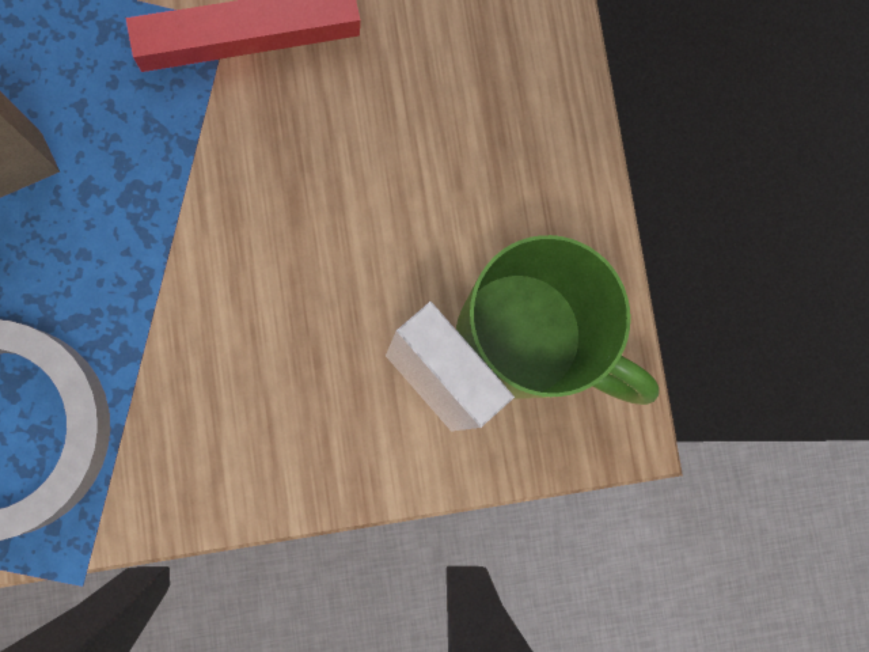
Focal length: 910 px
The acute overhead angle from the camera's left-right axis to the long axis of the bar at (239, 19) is 12 degrees.
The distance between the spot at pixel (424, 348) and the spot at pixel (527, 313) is 12 cm.
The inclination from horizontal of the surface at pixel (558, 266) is 88 degrees.
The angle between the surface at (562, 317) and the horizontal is 0 degrees.
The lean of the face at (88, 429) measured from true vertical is 88 degrees.
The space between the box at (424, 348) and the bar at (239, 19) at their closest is 16 cm.
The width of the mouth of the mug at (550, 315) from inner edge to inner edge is 7 cm.
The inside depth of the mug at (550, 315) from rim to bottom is 7 cm.
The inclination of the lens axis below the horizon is 81 degrees.
